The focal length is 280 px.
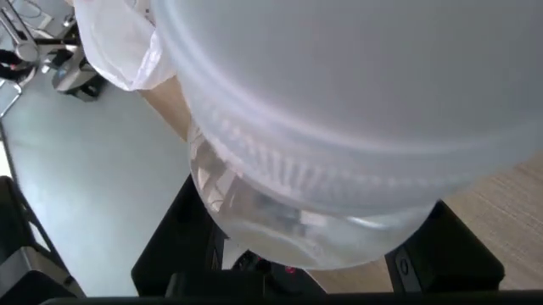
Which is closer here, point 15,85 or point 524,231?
point 524,231

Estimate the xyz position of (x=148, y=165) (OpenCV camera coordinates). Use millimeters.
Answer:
(-696, 92, 1557)

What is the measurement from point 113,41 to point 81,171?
5.359 ft

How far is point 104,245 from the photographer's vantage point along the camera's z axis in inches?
57.93

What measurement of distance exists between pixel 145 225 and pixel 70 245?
54.9cm

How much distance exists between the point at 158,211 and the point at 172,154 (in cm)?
30.9

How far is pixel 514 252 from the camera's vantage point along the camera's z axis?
9.56 inches

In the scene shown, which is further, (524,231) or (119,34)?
(119,34)

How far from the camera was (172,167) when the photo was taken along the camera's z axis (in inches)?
58.26

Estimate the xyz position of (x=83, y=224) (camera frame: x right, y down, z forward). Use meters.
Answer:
(-1.089, 0.439, 1.590)

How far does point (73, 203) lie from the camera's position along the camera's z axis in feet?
5.552

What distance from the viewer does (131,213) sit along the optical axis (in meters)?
1.479

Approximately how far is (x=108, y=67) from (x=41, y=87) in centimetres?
268.8

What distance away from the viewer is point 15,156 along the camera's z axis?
2.204 meters

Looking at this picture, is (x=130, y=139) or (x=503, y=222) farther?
(x=130, y=139)

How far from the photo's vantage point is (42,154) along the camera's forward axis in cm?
204.6

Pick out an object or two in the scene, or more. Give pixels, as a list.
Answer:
- water bottle (340, 127)

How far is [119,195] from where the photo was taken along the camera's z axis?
1.562 m
